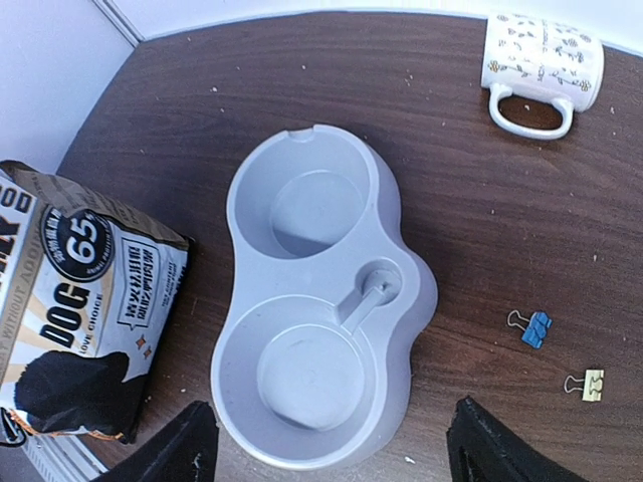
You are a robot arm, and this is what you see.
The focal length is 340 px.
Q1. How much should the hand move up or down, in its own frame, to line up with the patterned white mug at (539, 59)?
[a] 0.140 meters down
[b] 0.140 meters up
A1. [b]

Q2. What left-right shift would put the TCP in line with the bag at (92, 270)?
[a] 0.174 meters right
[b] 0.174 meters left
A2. [b]

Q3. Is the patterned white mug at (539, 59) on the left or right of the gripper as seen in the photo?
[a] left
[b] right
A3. [b]

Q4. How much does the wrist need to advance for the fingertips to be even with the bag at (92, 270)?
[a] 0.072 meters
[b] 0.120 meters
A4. [b]

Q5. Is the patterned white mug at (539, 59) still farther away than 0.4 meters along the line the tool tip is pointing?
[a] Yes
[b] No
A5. [b]

